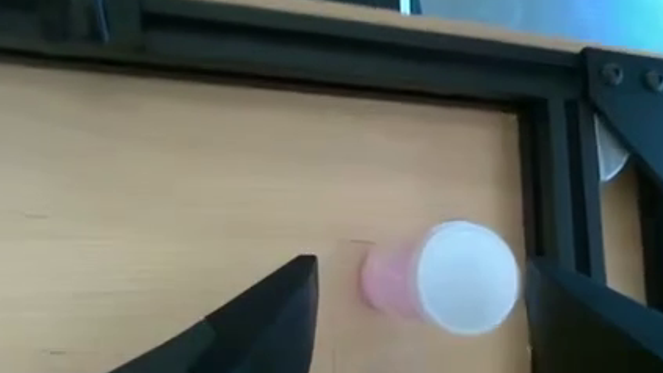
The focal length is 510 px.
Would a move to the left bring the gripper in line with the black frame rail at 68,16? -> yes
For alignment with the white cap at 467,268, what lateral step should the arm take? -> right by 1.2 cm
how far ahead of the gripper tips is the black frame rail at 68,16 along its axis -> about 6.1 cm
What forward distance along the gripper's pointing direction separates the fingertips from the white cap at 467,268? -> about 1.5 cm
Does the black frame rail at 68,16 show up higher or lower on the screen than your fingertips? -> higher
